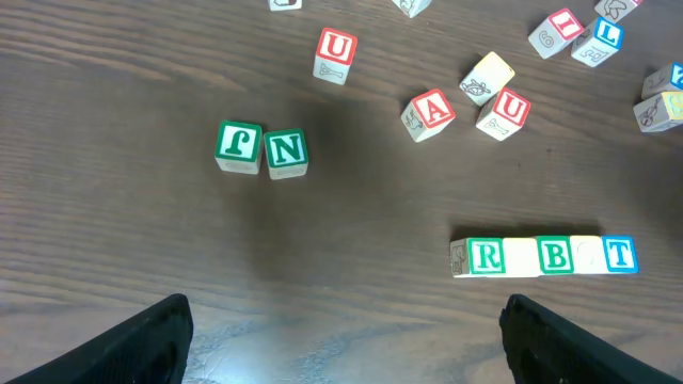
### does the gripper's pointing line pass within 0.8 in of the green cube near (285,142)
nope

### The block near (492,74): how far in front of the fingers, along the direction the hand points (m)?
roughly 0.248 m

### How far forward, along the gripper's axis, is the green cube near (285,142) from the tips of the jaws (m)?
roughly 0.178 m

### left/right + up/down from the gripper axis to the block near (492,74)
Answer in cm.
right 13.1 cm and up 3.2 cm

